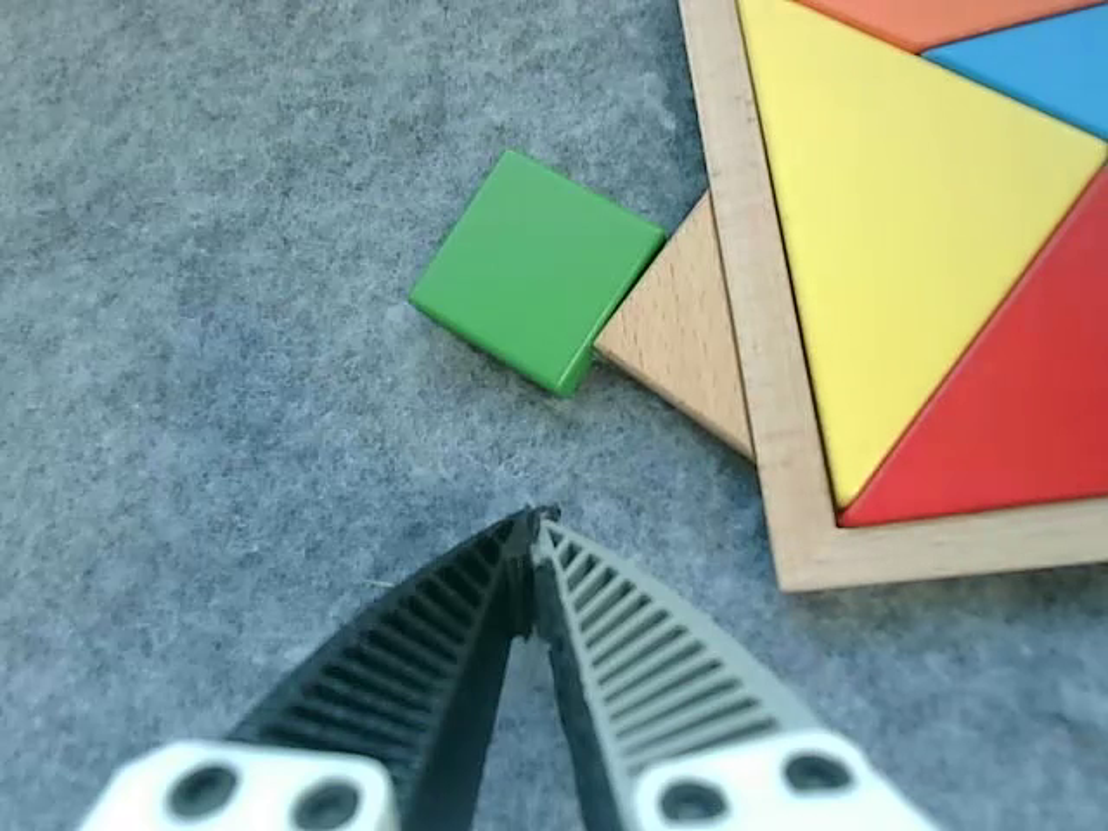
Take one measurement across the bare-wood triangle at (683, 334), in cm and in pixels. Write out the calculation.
True size ≈ 2.4 cm
Endpoints: (597, 349), (731, 326)
Size in the image = √((731 - 597)² + (349 - 326)²) = 136 px
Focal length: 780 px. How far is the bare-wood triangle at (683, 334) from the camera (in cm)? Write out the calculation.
Distance = focal length · true size / size in the image = 780 · 2.4 / 136 = 13.8 cm
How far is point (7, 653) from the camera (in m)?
0.17
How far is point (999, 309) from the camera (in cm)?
12.2
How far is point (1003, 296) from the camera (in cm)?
12.2
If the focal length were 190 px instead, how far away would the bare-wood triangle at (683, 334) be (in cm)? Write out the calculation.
Distance = focal length · true size / size in the image = 190 · 2.4 / 136 = 3.4 cm
